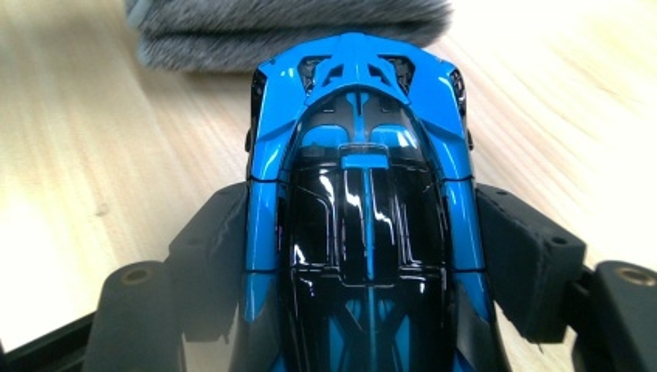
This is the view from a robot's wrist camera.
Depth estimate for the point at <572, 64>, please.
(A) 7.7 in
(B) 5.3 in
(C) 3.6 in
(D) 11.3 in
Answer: (A) 7.7 in
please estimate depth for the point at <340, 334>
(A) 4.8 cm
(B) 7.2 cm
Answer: (B) 7.2 cm
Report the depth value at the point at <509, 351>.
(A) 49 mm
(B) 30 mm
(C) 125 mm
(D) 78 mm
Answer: (C) 125 mm
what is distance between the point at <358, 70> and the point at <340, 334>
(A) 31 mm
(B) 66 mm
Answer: (B) 66 mm
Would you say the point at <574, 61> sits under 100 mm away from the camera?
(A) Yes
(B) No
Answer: (B) No
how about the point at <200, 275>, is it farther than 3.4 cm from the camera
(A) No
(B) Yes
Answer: (B) Yes
